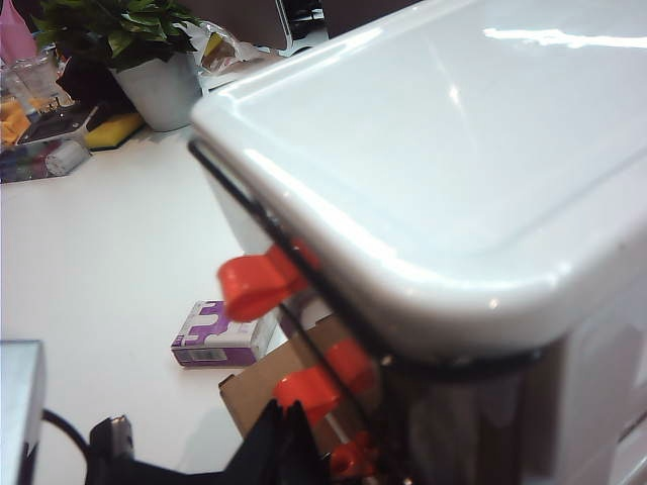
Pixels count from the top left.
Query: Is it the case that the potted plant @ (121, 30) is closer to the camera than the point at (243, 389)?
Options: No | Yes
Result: No
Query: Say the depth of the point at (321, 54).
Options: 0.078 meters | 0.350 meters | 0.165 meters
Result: 0.165 meters
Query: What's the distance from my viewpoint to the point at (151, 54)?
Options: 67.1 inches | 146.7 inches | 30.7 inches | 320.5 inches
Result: 30.7 inches
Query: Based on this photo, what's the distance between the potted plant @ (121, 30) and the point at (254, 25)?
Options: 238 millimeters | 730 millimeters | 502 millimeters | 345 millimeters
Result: 502 millimeters
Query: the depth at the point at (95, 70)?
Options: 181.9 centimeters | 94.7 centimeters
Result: 94.7 centimeters
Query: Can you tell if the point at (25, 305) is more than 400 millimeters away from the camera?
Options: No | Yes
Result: Yes
